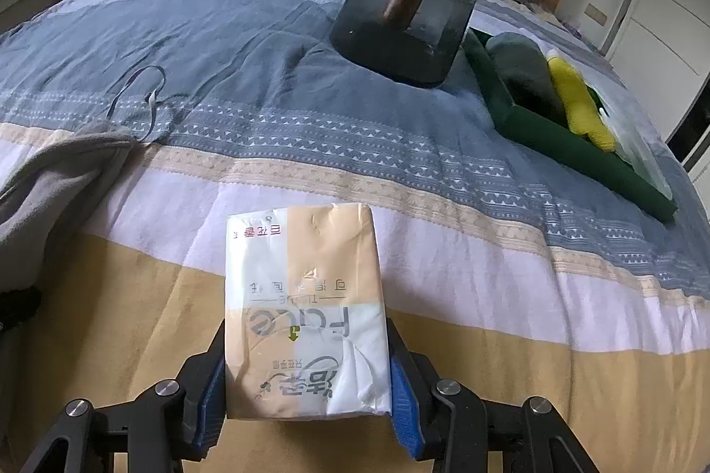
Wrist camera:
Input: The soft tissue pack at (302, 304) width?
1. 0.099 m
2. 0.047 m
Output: 2
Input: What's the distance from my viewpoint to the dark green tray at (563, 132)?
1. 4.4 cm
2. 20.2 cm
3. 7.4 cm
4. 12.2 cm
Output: 2
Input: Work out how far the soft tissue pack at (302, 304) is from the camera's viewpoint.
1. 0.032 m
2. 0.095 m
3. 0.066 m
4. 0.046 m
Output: 2
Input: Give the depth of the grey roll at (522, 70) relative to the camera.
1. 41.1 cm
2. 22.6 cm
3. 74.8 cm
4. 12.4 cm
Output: 2
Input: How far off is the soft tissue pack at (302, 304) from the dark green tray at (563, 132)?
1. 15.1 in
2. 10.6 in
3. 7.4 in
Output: 2
